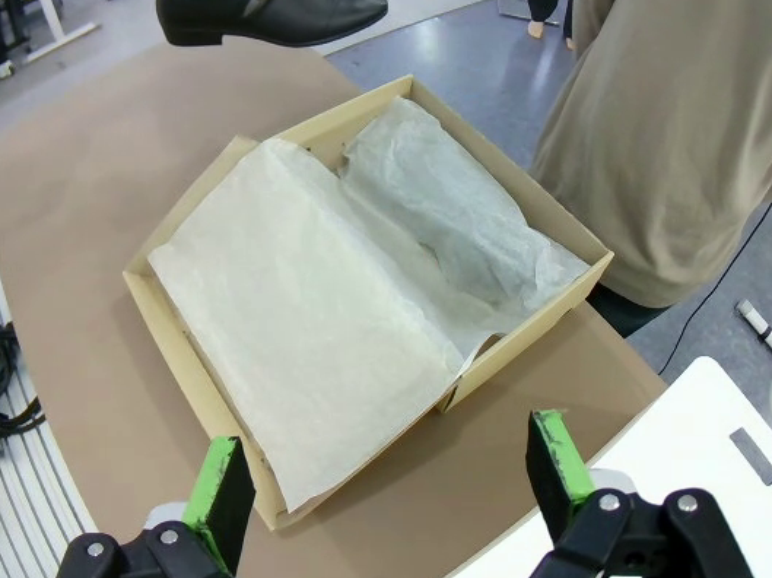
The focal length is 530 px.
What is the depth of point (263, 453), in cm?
49.4
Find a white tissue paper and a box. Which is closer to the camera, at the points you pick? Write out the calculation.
White tissue paper: pixel (327, 318), depth ≈ 47.5 cm
Box: pixel (327, 132), depth ≈ 60.0 cm
Depths: 47.5 < 60.0
Closer to the camera: white tissue paper
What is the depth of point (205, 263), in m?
0.548
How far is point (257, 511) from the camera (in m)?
0.463
